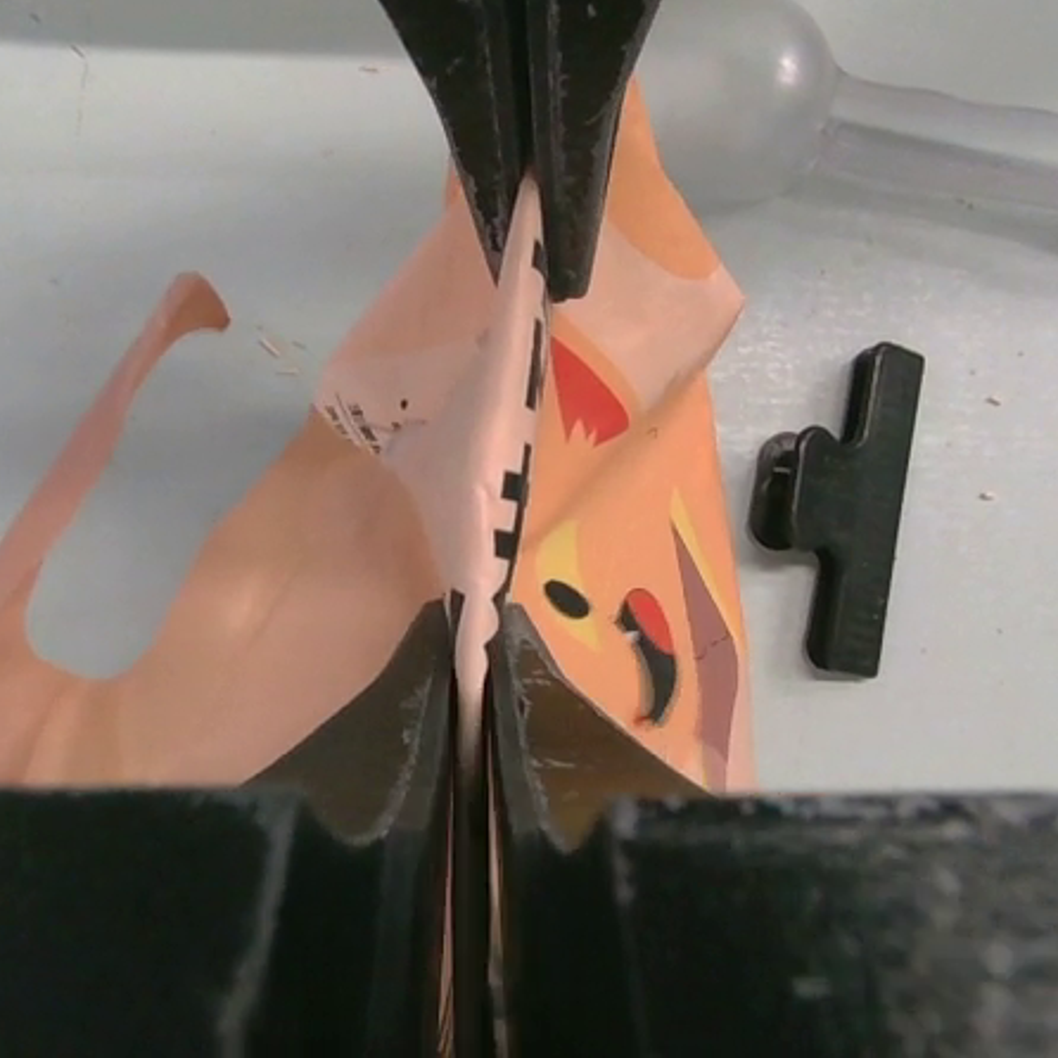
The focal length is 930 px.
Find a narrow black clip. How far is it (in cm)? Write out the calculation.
Pixel: (831, 494)
Endpoints: (755, 492), (900, 514)
Apparent size = √((900 − 755)² + (514 − 492)²) = 147 px
Physical size ≈ 4.4 cm
Distance from the camera = focal length × physical size / apparent size = 930 × 4.4 / 147 = 27.8 cm
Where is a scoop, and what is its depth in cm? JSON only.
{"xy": [755, 110], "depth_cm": 27.5}
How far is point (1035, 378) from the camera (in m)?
0.290
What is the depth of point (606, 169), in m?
0.119
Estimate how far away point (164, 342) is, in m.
0.298
